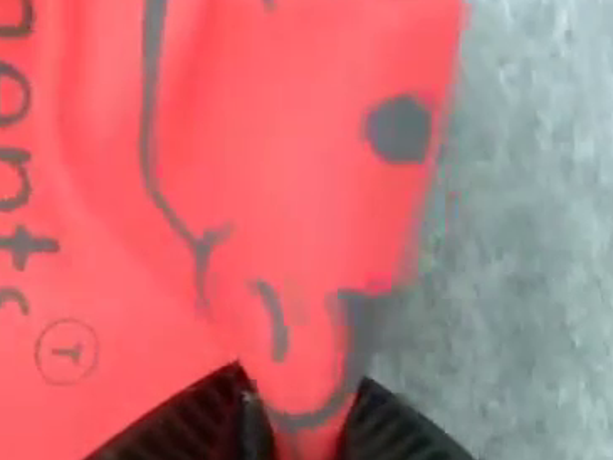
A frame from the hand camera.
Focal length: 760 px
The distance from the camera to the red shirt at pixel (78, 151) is 12.7 cm.
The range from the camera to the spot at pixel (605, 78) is 17.1 cm.
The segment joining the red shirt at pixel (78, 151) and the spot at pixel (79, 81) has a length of 1.2 cm.
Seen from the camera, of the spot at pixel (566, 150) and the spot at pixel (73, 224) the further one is the spot at pixel (566, 150).
